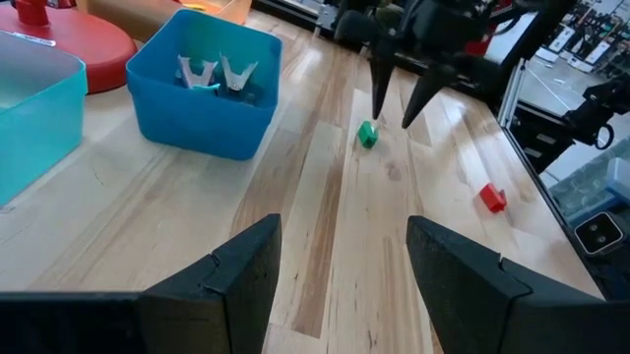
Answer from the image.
the blue bin located at (195, 121) camera range (metres) ... 0.279
the blue bin located at (195, 121) horizontal offset from tool tip (metres; count right as positive) ... -0.118
EE-frame vertical error the blue bin located at (195, 121) (metres; use signs: + is up) ... 0.009
